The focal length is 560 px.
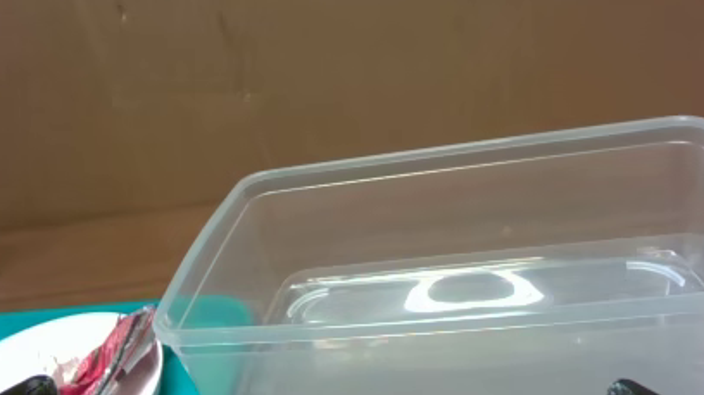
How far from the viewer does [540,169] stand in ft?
1.299

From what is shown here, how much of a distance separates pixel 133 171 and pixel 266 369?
451 mm

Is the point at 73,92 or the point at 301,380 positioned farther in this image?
the point at 73,92

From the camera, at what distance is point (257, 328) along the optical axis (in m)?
0.252

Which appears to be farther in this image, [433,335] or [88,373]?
[88,373]

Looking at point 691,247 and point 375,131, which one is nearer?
point 691,247

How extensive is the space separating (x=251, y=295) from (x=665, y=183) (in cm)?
29.5

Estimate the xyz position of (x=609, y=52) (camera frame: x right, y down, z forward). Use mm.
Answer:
(252, -142, 559)

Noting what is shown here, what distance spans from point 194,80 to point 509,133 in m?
0.342

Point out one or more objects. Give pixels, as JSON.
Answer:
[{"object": "clear tub", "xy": [506, 309]}]

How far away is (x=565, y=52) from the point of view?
0.562 m

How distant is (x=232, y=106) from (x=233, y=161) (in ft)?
0.215

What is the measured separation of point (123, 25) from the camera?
575mm

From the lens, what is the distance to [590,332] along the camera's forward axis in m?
0.238

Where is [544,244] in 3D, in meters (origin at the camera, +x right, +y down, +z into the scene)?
(0.144, 0.035, 0.426)

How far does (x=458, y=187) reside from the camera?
410mm

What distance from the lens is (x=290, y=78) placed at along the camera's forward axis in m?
0.589

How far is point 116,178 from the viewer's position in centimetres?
65.5
